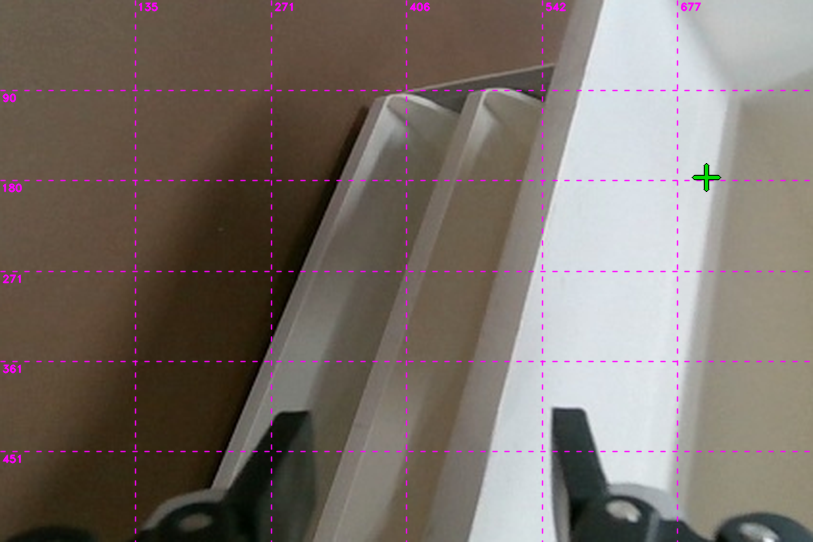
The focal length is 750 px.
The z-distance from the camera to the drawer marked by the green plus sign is three hundred thirty-four millimetres.
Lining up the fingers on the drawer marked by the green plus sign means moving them one hundred eleven millimetres right and forty-two millimetres up.
